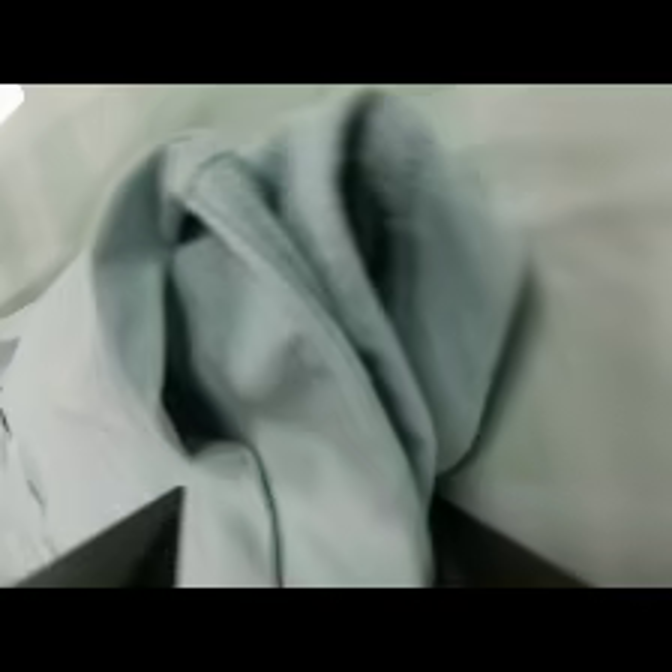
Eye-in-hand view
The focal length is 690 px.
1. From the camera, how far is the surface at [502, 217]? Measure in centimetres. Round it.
12 centimetres
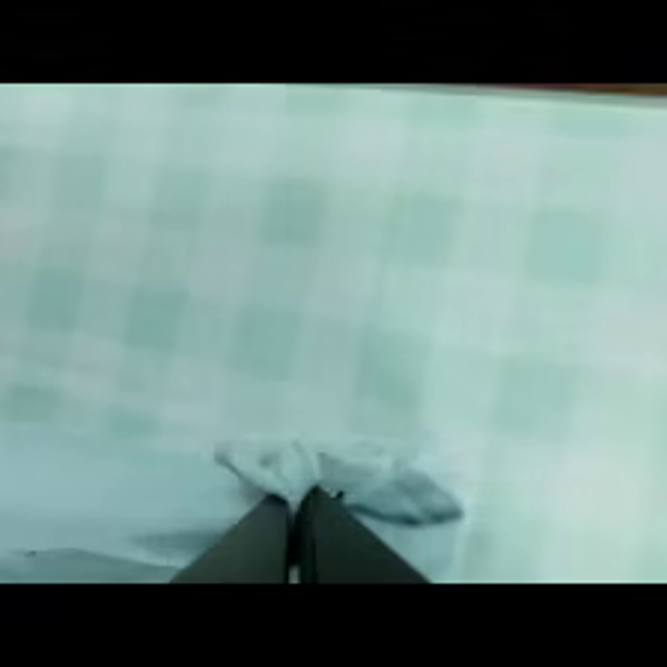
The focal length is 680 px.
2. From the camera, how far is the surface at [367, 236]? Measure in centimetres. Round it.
39 centimetres
